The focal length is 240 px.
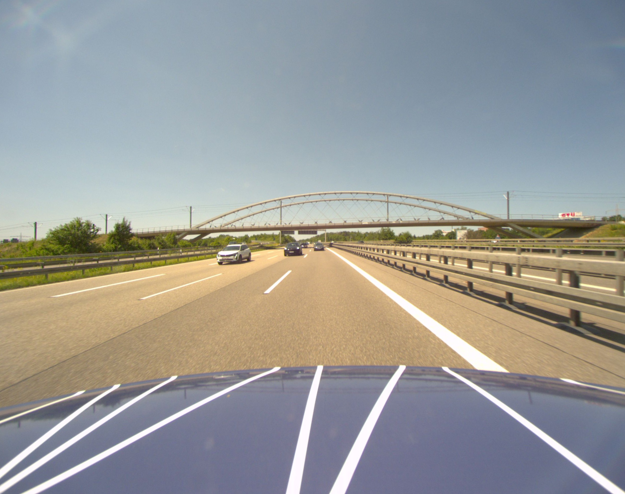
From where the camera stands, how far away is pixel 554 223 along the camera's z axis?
54.1 meters

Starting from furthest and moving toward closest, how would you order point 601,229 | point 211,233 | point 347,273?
point 211,233, point 601,229, point 347,273

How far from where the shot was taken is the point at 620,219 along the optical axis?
2084 inches

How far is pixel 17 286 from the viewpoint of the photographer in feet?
37.9

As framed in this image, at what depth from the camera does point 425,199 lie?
191 feet

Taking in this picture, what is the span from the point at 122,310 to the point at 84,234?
3934 cm

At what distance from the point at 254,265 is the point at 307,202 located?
58.0 metres

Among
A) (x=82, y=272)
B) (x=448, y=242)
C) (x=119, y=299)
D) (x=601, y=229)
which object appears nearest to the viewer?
(x=119, y=299)

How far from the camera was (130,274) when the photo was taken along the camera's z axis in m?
16.9

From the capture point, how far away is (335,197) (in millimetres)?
72253

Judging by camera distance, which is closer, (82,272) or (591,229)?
(82,272)

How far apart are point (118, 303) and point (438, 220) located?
201 feet

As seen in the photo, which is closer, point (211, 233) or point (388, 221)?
point (388, 221)

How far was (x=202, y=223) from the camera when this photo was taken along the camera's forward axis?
69.3 metres

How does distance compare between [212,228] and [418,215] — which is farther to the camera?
[212,228]

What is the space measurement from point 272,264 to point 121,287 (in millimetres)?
9448

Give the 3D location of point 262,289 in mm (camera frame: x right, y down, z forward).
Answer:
(-1807, 1536, 8912)

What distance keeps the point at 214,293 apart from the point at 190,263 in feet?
57.8

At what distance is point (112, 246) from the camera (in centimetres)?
3968

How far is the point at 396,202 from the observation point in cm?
6889

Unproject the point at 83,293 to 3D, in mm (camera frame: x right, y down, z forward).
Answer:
(-9027, 1825, 9956)

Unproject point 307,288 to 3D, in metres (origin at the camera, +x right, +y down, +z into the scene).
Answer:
(-0.16, 1.50, 8.83)

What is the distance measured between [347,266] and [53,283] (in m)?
15.8
